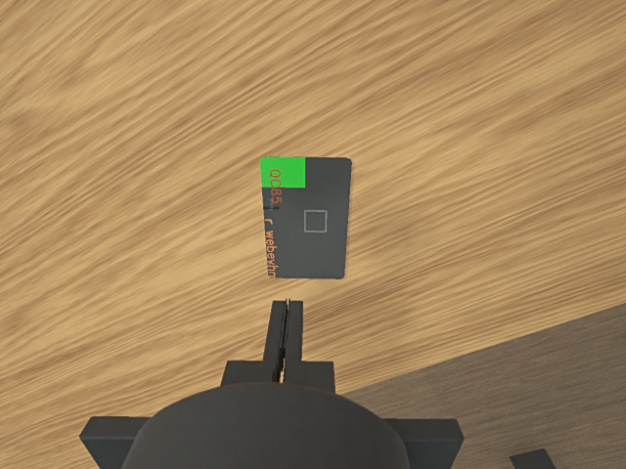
Measured from the camera, the card at (305, 215) is 196 millimeters away.
Weighing pixel (36, 367) against pixel (11, 7) for camera distance, the nearer is pixel (11, 7).
As for pixel (592, 219) and pixel (328, 91), the farther away is pixel (592, 219).
Pixel (228, 296) has a depth from the camera of 229 millimeters.
